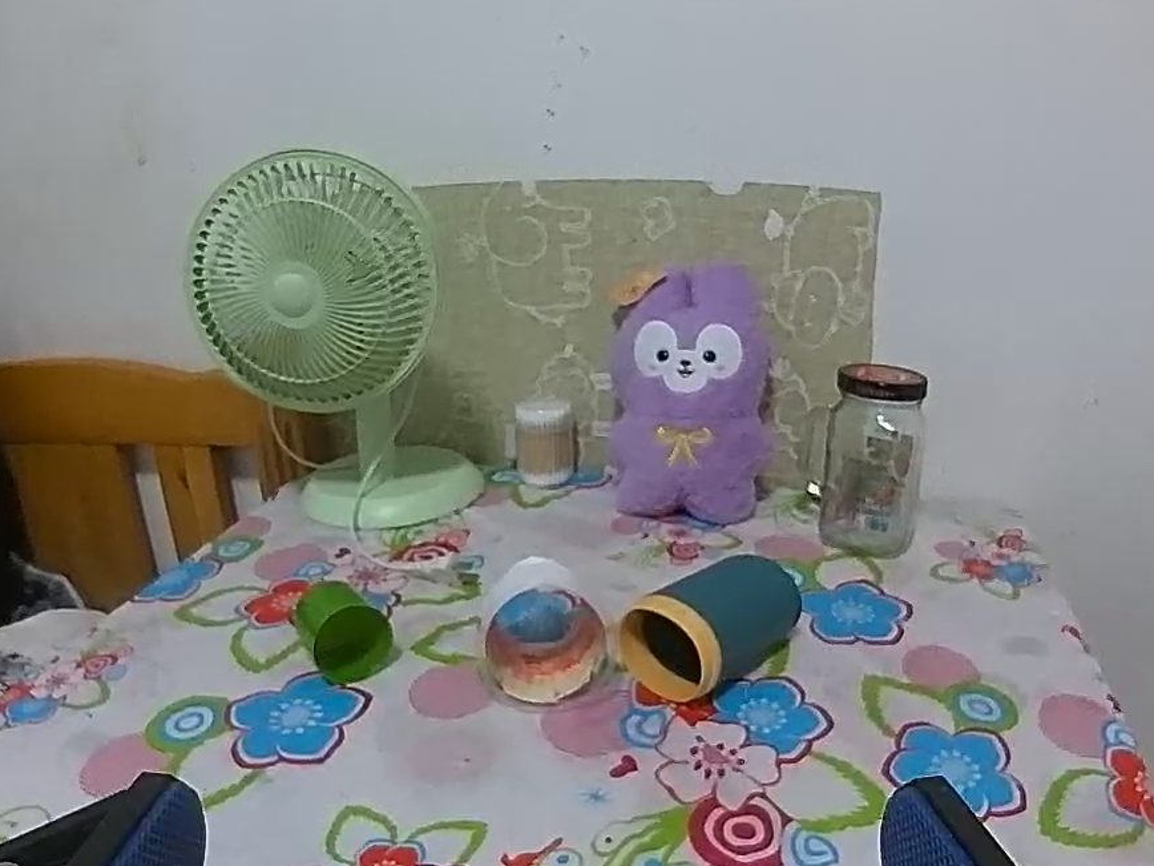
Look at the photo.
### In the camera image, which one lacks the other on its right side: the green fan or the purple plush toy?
The purple plush toy.

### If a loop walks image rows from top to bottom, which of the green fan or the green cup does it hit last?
The green cup.

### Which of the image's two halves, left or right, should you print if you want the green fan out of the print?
Right.

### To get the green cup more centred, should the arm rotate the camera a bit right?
No.

